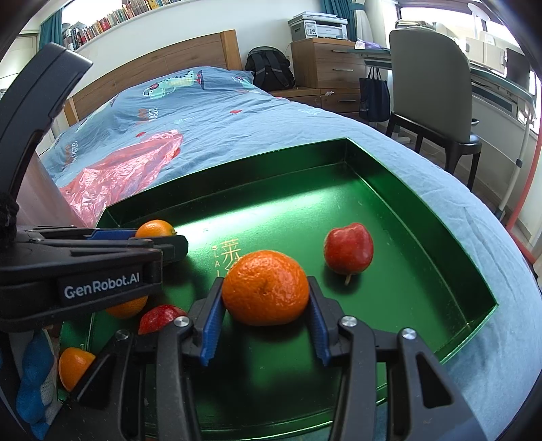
> Camera distance of pixel (146, 260)?
70 mm
> Can you see whether pixel (122, 101) or pixel (183, 274) is farther from the camera?
pixel (122, 101)
> Between pixel (191, 286) and pixel (396, 136), which is at greater depth?
pixel (396, 136)
